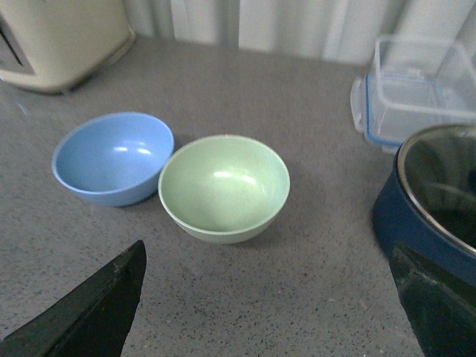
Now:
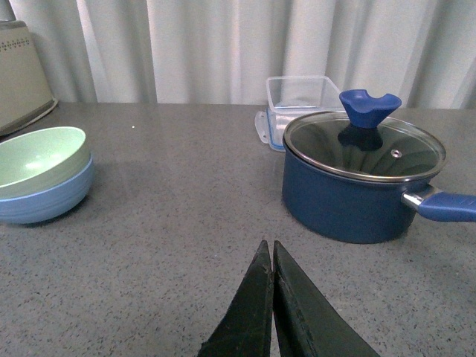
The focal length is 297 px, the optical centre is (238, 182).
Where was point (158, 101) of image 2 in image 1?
[240, 45]
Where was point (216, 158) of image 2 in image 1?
[300, 143]
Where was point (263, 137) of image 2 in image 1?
[359, 122]
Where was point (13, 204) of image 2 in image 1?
[98, 196]
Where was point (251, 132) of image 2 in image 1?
[344, 108]
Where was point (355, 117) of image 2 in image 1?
out of view
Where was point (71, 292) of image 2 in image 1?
[149, 296]
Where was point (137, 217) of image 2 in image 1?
hidden
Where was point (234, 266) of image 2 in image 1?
[309, 302]
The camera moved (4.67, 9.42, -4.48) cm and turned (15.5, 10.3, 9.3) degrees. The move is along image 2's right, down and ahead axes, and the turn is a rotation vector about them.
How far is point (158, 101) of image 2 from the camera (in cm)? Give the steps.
In image 1: (240, 45)
Lens distortion: small
Corrected for the turn = (240, 45) rotated by (-15.5, -10.3, -9.3) degrees = (173, 137)
Parallax in y = 137 - 101 = 36 px
Pixels from centre = 137 - 182 = -45 px
Depth = (focal length · move down - pixels from centre · move ahead) / parallax = (297 · 9.42 - (-45) · (-4.48)) / 36 = (2797.74 - 201.6) / 36 = 2596.14 / 36 = 72.1 cm
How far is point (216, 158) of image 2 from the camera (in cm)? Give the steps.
In image 1: (300, 143)
Lens distortion: small
Corrected for the turn = (300, 143) rotated by (-15.5, -10.3, -9.3) degrees = (245, 219)
Parallax in y = 219 - 158 = 61 px
Pixels from centre = 219 - 182 = 37 px
Depth = (focal length · move down - pixels from centre · move ahead) / parallax = (297 · 9.42 - 37 · (-4.48)) / 61 = (2797.74 - (-165.76)) / 61 = 2963.5 / 61 = 48.6 cm
